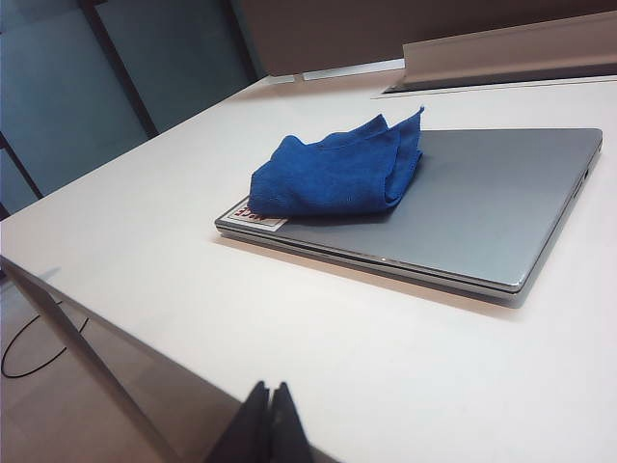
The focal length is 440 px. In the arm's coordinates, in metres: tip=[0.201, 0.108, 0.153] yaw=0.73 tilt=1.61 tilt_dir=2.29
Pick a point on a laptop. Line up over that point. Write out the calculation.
Laptop: at (481, 203)
Spot straight below the gripper: below the image
Gap right in the image ≈ 0.115 m
Gap up in the image ≈ 0.265 m
Image right, in the arm's axes = (cos(yaw), sin(yaw)) = (cos(0.73), sin(0.73)) = (0.745, 0.667)
Image up, in the arm's axes = (-sin(yaw), cos(yaw)) = (-0.667, 0.745)
Move = gap right * image right + gap up * image up = 0.115 * (0.745, 0.667) + 0.265 * (-0.667, 0.745) = (-0.091, 0.274) m
New position = tip + move = (0.201, 0.108) + (-0.091, 0.274) = (0.110, 0.382) m
Distance to move = sqrt((-0.091)^2 + 0.274^2) = 0.289 m
Lined up before moving (within 0.02 m)? 0.289 >= 0.02, so no
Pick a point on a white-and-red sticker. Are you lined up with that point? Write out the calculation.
White-and-red sticker: at (255, 218)
Spot straight below the gripper: below the image
Gap right in the image ≈ -0.094 m
Gap up in the image ≈ 0.339 m
Image right, in the arm's axes = (cos(yaw), sin(yaw)) = (cos(0.73), sin(0.73)) = (0.745, 0.667)
Image up, in the arm's axes = (-sin(yaw), cos(yaw)) = (-0.667, 0.745)
Move = gap right * image right + gap up * image up = -0.094 * (0.745, 0.667) + 0.339 * (-0.667, 0.745) = (-0.296, 0.190) m
New position = tip + move = (0.201, 0.108) + (-0.296, 0.190) = (-0.095, 0.298) m
Distance to move = sqrt((-0.296)^2 + 0.190^2) = 0.352 m
Lined up (within 0.02 m)? 0.352 >= 0.02, so no
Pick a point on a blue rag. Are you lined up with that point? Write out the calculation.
Blue rag: at (337, 174)
Spot straight below the gripper: below the image
Gap right in the image ≈ 0.000 m
Gap up in the image ≈ 0.356 m
Image right, in the arm's axes = (cos(yaw), sin(yaw)) = (cos(0.73), sin(0.73)) = (0.745, 0.667)
Image up, in the arm's axes = (-sin(yaw), cos(yaw)) = (-0.667, 0.745)
Move = gap right * image right + gap up * image up = 0.000 * (0.745, 0.667) + 0.356 * (-0.667, 0.745) = (-0.237, 0.265) m
New position = tip + move = (0.201, 0.108) + (-0.237, 0.265) = (-0.036, 0.373) m
Distance to move = sqrt((-0.237)^2 + 0.265^2) = 0.356 m
Lined up (within 0.02 m)? 0.356 >= 0.02, so no
